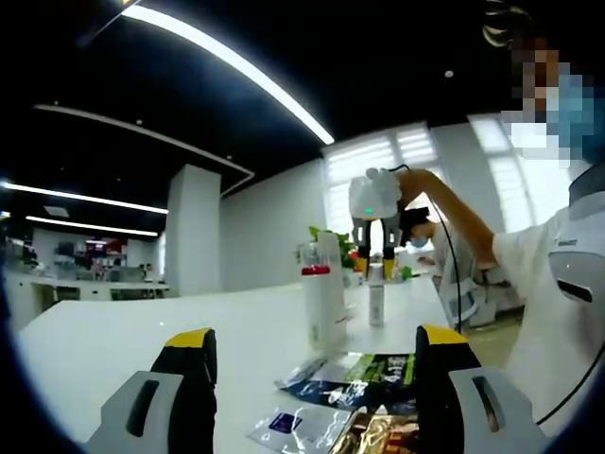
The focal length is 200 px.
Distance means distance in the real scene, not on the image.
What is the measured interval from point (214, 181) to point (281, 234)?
1.475 meters

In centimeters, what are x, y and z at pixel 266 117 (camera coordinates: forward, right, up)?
(234.6, -63.7, 166.7)

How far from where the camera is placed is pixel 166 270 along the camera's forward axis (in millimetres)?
2528

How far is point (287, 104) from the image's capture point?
1741 mm

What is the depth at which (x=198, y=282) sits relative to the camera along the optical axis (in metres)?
2.507

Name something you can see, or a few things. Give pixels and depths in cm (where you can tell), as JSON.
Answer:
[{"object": "white table", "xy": [113, 336]}, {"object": "small upright bottle", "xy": [376, 301], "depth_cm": 35.3}, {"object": "tall white bottle", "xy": [321, 301], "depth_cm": 28.3}]

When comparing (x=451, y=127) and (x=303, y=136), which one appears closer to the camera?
(x=451, y=127)

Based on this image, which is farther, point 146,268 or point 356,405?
point 146,268

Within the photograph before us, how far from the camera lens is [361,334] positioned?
32.4 centimetres

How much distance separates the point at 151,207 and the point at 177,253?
254.8 cm

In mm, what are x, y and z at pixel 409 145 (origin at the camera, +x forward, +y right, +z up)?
(2353, 1365, 1314)

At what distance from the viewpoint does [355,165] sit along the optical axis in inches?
107.66

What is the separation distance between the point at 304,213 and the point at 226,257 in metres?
1.993

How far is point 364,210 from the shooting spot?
282 mm

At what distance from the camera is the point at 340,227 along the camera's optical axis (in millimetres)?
2748

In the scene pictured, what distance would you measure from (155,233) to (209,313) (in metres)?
6.128

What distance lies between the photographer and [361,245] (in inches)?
14.26

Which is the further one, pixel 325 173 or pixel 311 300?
pixel 325 173
